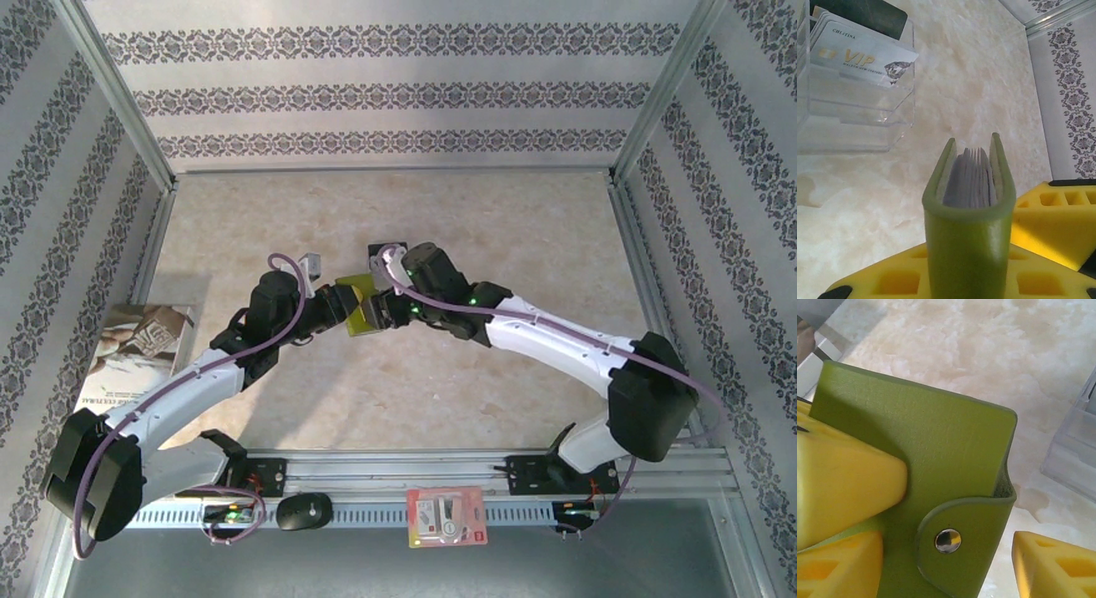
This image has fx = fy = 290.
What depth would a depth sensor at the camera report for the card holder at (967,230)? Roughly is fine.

5 cm.

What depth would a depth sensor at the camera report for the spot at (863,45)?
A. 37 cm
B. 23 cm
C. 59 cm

B.

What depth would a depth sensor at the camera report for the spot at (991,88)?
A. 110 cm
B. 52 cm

B.

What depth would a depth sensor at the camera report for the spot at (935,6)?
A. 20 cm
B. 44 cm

B.

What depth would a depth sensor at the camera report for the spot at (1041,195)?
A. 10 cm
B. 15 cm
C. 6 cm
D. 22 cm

B.

